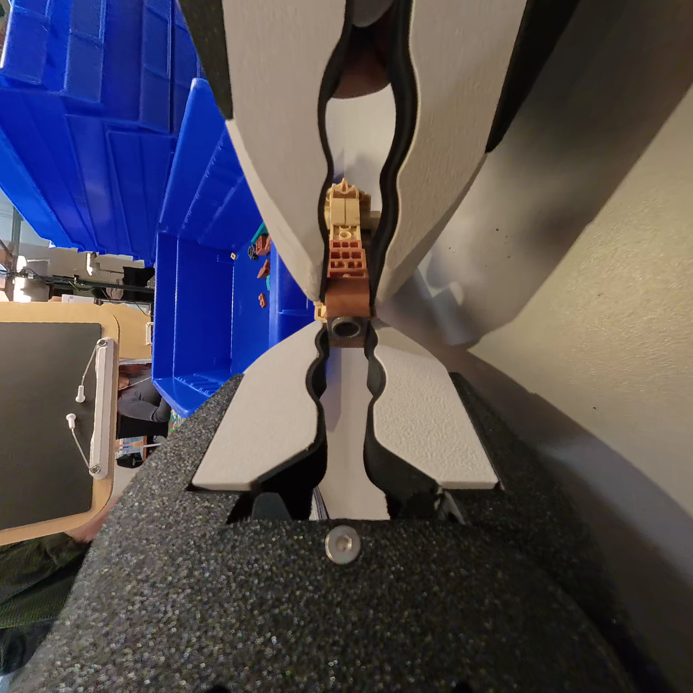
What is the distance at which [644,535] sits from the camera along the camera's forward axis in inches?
3.60

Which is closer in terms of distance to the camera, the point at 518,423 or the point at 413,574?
the point at 413,574

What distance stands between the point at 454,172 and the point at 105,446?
0.567 meters

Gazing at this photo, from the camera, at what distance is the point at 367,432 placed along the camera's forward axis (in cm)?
7.8

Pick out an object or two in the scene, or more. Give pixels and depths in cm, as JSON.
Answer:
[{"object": "open blue bin", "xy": [202, 318], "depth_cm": 42.5}]

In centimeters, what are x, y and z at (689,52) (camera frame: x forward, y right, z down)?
(8.7, 10.3, -8.8)

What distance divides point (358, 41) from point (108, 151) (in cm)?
32.1

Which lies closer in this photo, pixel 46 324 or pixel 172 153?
pixel 172 153

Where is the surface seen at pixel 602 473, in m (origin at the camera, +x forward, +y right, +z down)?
(0.100, 0.088, 0.043)

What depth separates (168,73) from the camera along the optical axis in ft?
0.954

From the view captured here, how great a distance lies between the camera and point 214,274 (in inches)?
17.19

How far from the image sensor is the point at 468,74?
0.070 meters

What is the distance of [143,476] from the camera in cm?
6.4

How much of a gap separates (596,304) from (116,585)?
148 mm

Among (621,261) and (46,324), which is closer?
(621,261)

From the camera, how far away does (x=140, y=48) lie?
0.937 feet

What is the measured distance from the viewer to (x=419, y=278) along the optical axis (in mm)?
165

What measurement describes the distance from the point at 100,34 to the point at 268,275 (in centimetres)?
24.7
